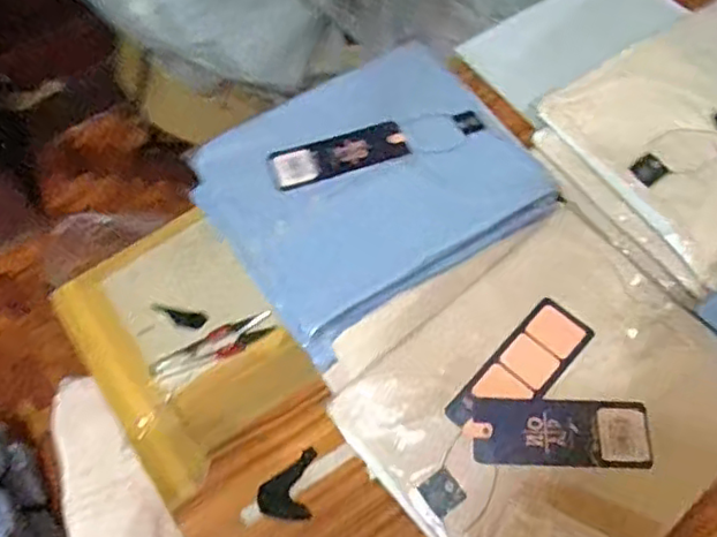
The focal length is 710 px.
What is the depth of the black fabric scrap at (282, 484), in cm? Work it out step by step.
Opposite edges: (309, 447), (309, 519)
True size ≈ 5.6 cm
Apparent size = 519 − 447 = 72 px
Depth = focal length × true size / apparent size = 710 × 5.6 / 72 = 55.2 cm
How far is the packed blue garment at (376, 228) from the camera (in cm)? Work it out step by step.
Opposite edges: (247, 271), (483, 104)
True size ≈ 25.0 cm
Apparent size = √((483 − 247)² + (271 − 104)²) = 289 px
Depth = focal length × true size / apparent size = 710 × 25.0 / 289 = 61.4 cm
